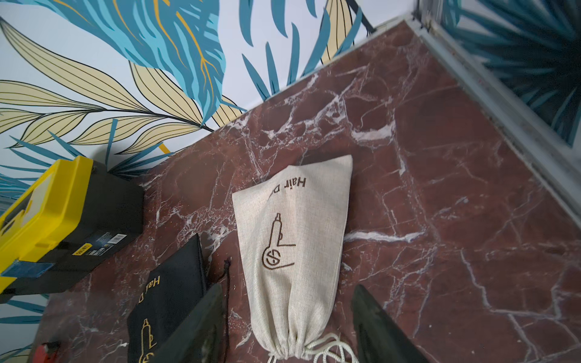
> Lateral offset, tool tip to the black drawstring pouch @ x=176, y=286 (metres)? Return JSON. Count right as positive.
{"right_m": -0.173}
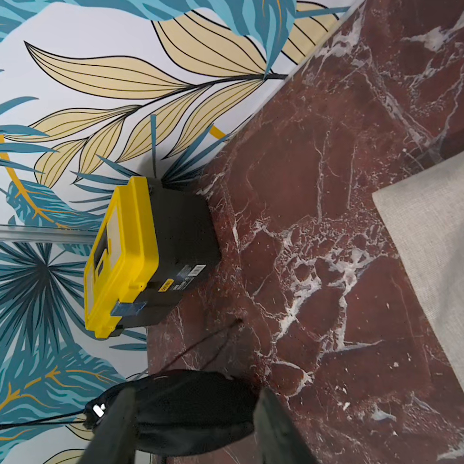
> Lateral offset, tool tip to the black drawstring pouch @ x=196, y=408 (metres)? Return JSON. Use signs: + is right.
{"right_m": 0.002}
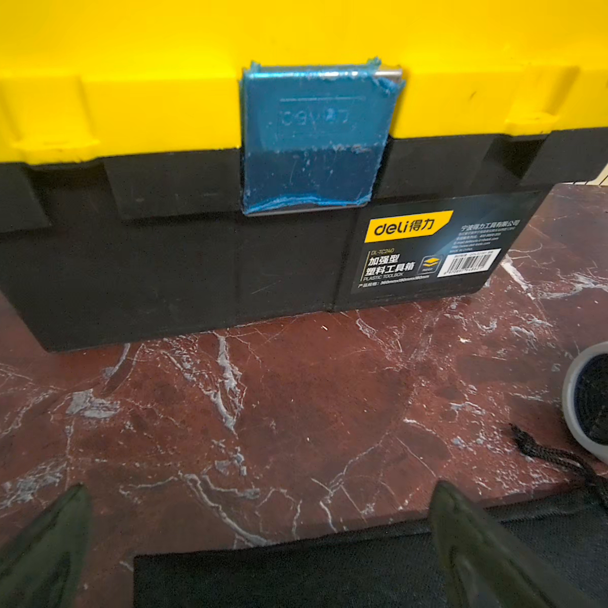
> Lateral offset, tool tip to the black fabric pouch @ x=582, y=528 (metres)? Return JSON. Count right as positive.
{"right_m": 0.160}
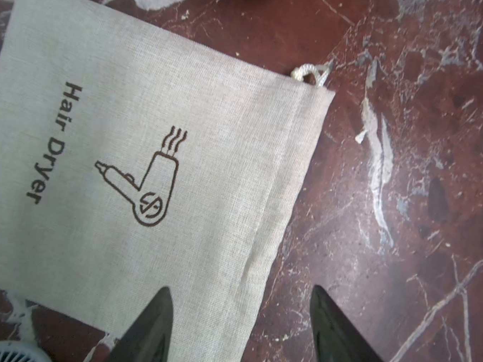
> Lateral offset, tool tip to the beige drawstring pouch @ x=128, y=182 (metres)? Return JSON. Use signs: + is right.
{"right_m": -0.085}
